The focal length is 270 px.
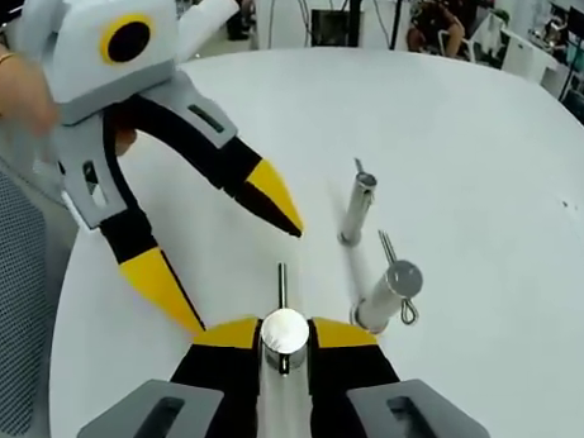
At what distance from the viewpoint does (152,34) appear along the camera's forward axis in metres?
0.088

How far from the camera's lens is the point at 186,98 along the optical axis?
13.8 centimetres

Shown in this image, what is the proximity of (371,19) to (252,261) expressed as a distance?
207.7 centimetres

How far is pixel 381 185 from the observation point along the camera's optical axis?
234 millimetres

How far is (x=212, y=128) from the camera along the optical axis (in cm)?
14.1

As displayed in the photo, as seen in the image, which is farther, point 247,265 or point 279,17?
point 279,17

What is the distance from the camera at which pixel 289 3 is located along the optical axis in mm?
1425

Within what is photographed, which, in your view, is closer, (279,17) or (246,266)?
(246,266)

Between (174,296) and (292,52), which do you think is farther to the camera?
(292,52)

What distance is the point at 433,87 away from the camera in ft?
1.237

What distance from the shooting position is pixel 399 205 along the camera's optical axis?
220mm

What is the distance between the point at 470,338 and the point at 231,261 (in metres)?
0.187

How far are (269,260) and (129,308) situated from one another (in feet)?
0.361

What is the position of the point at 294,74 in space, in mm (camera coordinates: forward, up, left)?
(382, 230, -7)

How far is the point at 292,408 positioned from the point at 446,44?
93.53 inches

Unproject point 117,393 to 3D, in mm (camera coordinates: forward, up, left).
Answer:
(121, -120, 112)

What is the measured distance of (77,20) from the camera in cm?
5.6

